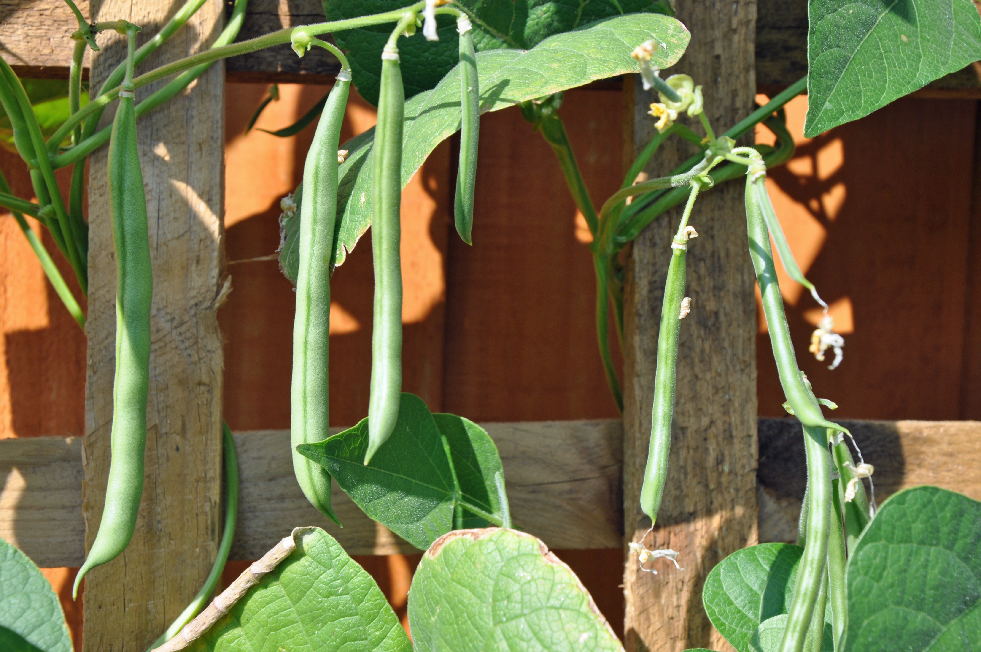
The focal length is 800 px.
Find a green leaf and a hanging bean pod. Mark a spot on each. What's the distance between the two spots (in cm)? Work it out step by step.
Green leaf: pixel (495, 96), depth ≈ 19.4 cm
Hanging bean pod: pixel (128, 333), depth ≈ 20.9 cm
Difference in the image plane ≈ 11.2 cm
Depth difference = 20.9 − 19.4 = 1.5 cm
Distance = √(difference in the image plane² + depth difference²) = √(11.2² + 1.5²) = 11.3 cm
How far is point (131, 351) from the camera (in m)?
0.210
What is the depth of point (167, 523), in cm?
23.3
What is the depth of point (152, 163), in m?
0.239
